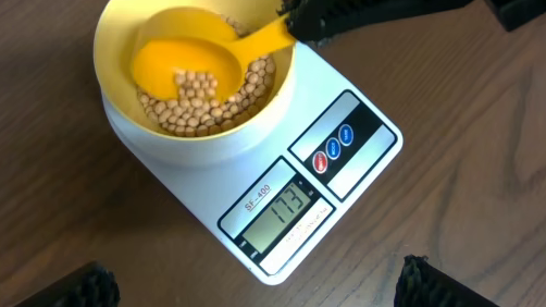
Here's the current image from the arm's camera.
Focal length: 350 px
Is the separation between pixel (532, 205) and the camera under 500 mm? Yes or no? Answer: Yes
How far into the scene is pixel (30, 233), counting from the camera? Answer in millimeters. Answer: About 255 mm
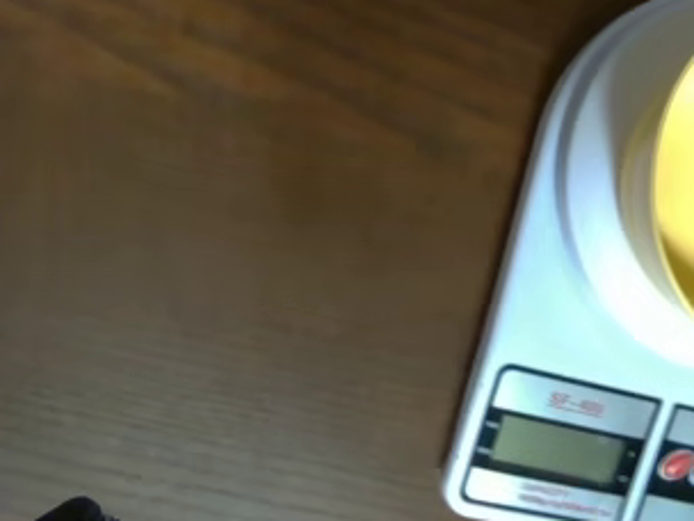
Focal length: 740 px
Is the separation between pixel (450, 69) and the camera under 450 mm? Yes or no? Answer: Yes
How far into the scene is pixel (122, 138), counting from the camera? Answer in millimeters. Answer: About 269 mm
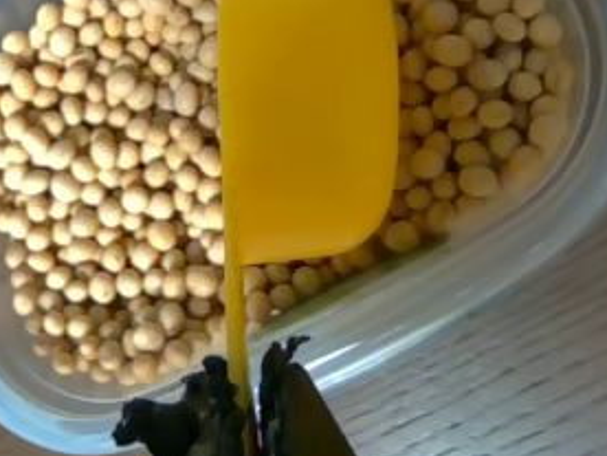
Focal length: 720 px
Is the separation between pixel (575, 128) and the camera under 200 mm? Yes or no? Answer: Yes
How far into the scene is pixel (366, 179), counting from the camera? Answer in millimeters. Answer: About 120 mm
